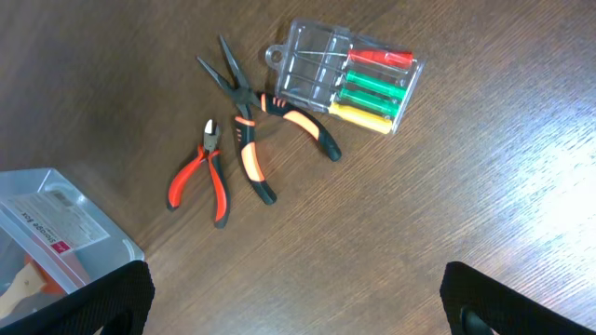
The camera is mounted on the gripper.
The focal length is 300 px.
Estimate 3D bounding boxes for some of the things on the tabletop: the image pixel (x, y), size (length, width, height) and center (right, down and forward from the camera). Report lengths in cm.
- clear plastic bin: [369, 83], [13.4, 7.4, 2.2], [3.3, -8.4, 26.7] cm
- needle nose pliers: [243, 96], [15.4, 8.9, 1.7], [-3.8, -5.1, 29.1] cm

